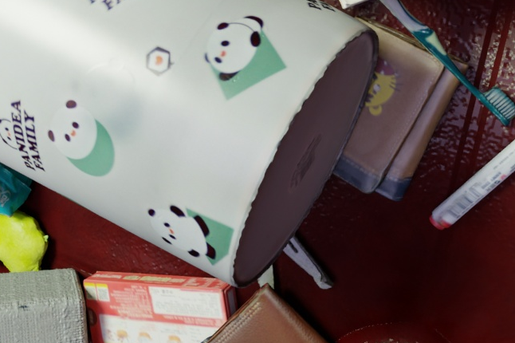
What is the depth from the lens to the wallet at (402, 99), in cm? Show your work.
Edge pixels: (409, 37), (382, 196)
Actual span across the view ≈ 11.9 cm
Span in the image = √((409 − 382)² + (196 − 37)²) = 161 px
Focal length ≈ 730 px
Depth = focal length × actual span / span in the image = 730 × 11.9 / 161 = 54.0 cm
